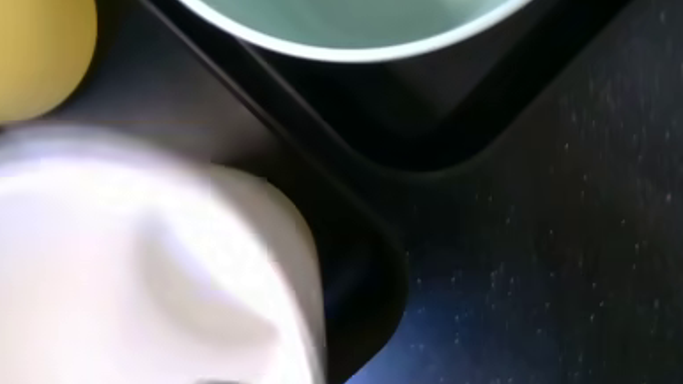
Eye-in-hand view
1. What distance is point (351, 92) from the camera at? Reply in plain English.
17.0 cm.
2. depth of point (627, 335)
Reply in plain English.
17.3 cm from the camera.
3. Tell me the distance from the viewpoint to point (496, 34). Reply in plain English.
Around 16.6 cm.
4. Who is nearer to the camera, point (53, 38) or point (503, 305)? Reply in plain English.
point (53, 38)
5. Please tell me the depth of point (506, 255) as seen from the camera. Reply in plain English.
That's 17.2 cm.
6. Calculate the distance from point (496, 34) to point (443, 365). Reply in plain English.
Looks like 9.9 cm.
